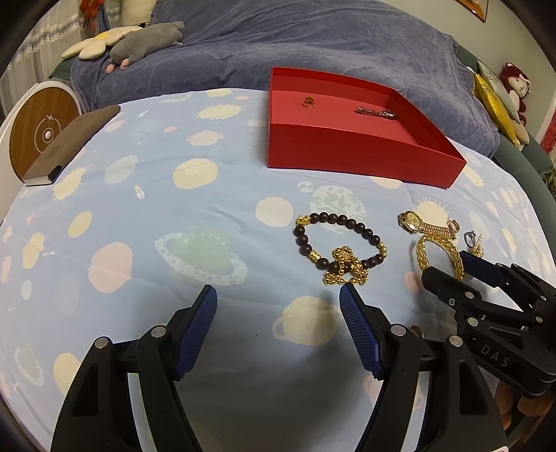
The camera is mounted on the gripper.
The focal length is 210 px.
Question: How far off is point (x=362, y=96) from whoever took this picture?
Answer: 13.0 in

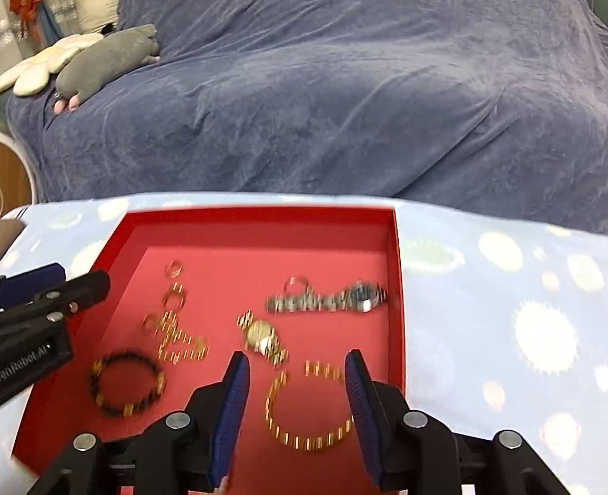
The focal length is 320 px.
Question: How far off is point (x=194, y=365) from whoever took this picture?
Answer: 8.4 in

